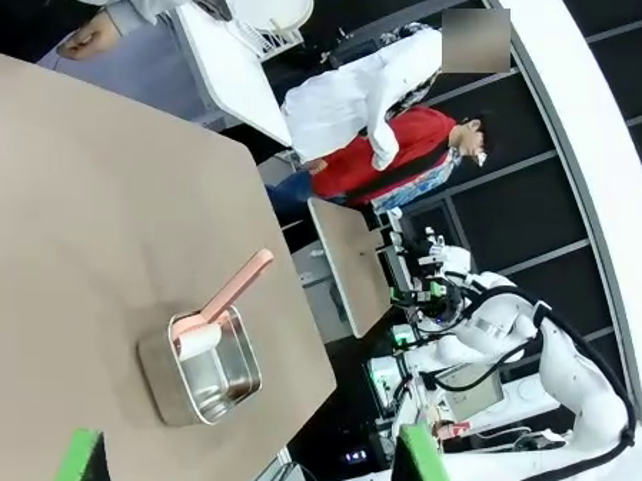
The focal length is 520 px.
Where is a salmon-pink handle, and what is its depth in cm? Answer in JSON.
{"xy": [260, 260], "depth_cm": 56.2}
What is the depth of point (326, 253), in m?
2.00
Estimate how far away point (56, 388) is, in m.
0.44
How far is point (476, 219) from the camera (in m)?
3.94
